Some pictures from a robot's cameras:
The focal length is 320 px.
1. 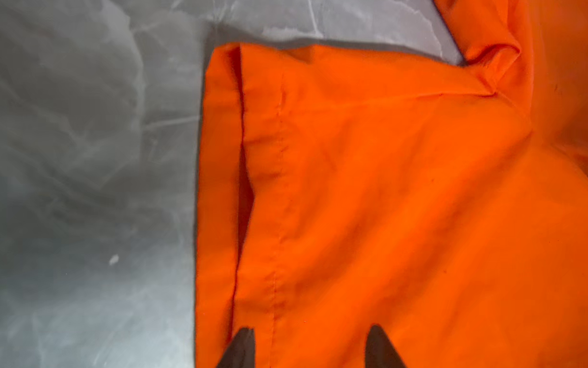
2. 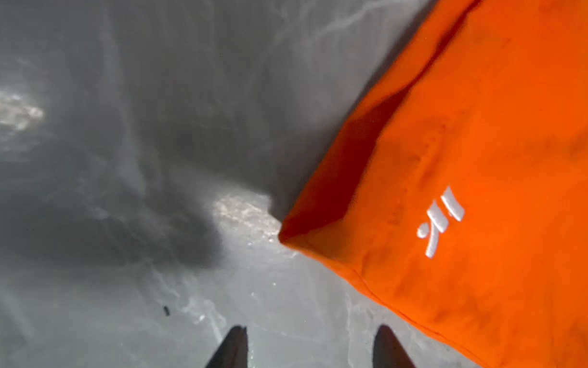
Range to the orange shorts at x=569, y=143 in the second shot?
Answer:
Maybe 14.1 cm.
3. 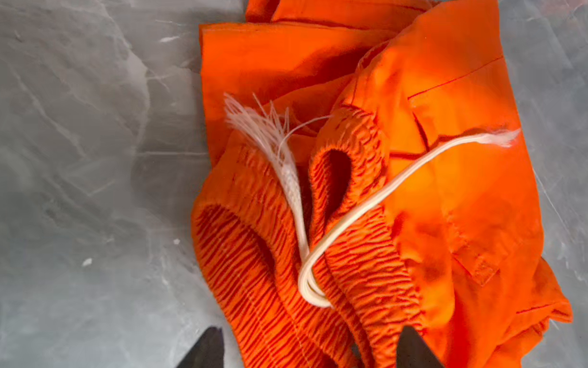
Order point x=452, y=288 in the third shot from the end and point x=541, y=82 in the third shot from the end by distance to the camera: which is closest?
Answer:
Going with point x=452, y=288 in the third shot from the end.
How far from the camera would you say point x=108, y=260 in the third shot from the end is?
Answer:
I'd say 14.2 cm.
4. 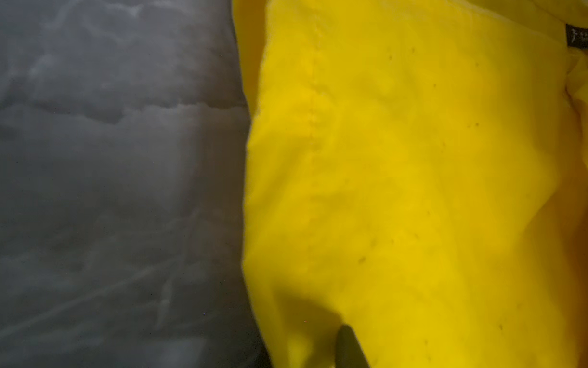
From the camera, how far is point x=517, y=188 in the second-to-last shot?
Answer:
It's 28.0 cm away.
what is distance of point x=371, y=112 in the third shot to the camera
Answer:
17.3 cm, roughly.
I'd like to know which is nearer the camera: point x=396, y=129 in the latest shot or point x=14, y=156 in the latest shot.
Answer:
It looks like point x=14, y=156 in the latest shot is nearer.
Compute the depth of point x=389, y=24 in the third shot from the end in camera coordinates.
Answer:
Estimated at 9.4 cm.
